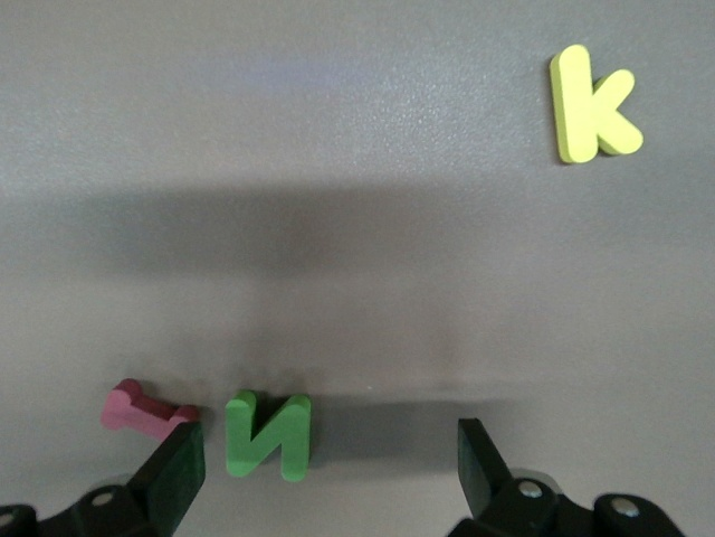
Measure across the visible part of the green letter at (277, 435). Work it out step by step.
True size ~ 2.9 cm
Endpoints: (227, 433), (308, 437)
Size in pixels = sqrt((308 - 227)**2 + (437 - 433)**2) = 81 px
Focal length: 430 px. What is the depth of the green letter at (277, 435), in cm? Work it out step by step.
Depth = focal length * true size / size in pixels = 430 * 2.9 / 81 = 15.4 cm
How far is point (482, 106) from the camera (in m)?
0.13
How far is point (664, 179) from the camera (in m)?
0.14
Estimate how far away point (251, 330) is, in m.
0.15
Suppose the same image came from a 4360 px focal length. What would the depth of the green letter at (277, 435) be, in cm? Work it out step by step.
Depth = focal length * true size / size in pixels = 4360 * 2.9 / 81 = 156.1 cm
